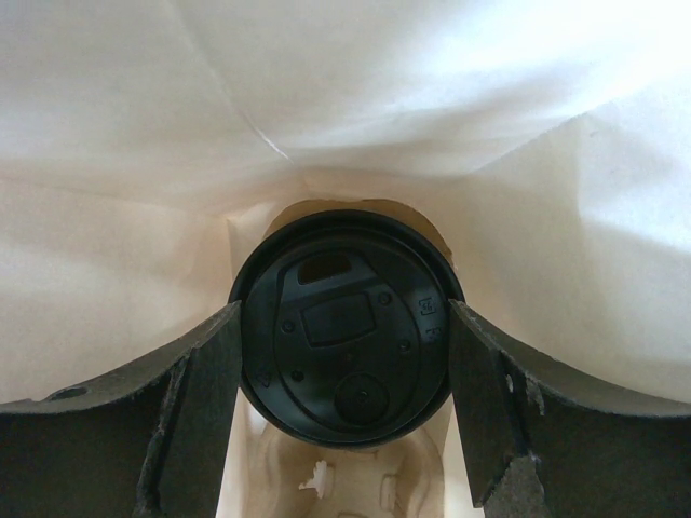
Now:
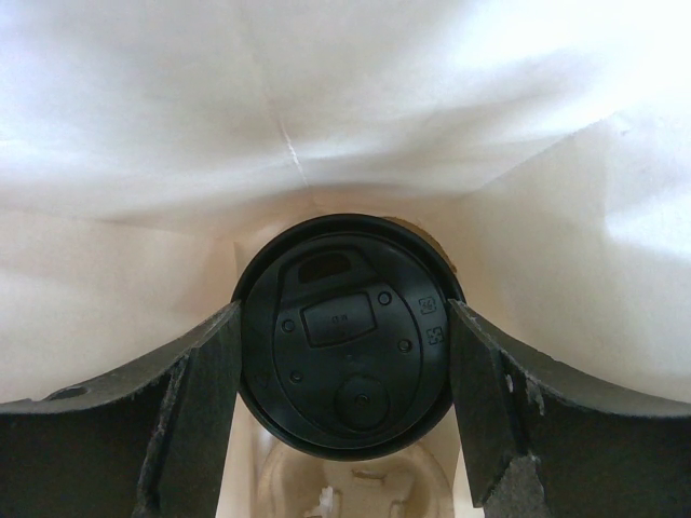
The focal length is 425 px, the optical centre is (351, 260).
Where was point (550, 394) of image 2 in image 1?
on the gripper
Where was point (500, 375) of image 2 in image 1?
on the gripper
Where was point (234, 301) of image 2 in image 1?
on the gripper
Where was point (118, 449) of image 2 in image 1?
on the gripper
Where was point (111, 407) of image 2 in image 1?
on the gripper
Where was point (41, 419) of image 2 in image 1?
on the gripper
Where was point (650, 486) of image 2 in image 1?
on the gripper
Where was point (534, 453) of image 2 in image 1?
on the gripper
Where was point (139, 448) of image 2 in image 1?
on the gripper
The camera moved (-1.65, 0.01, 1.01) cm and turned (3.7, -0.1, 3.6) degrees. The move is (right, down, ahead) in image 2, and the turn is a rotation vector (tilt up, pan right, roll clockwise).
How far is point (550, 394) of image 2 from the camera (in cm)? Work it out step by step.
In image 1: it moves with the camera, so can't triangulate
Depth ≈ 7.3 cm
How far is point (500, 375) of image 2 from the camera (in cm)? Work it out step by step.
In image 1: it moves with the camera, so can't triangulate
Depth ≈ 9.7 cm
